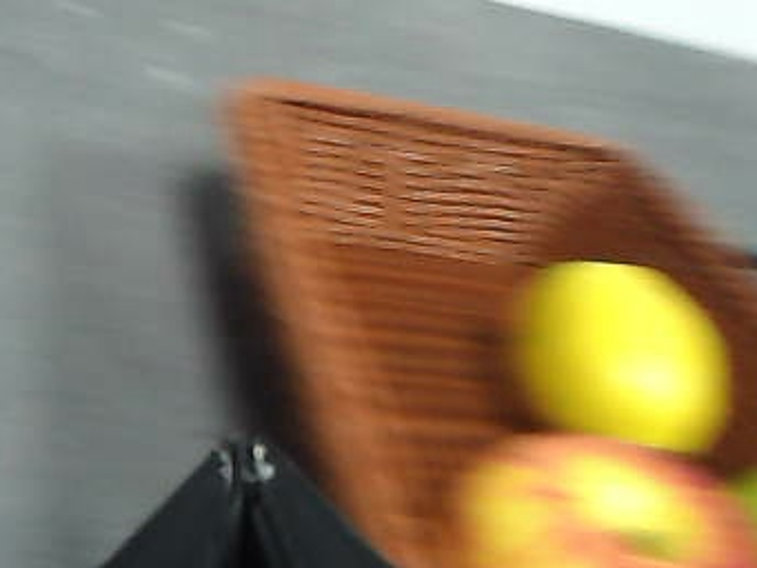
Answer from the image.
Query: Splitting the image down the middle, would the left piece hold less or more of the red apple at pixel column 618, row 553 than the right piece?
Result: less
Query: To put the red apple at pixel column 618, row 553 dead centre, is aiming the camera a bit more to the right the correct fix?
Result: yes
Query: Suppose the yellow lemon at pixel column 622, row 358 moved straight down the image without any sideways drift. Would it end up in the left half of the frame?
Result: no
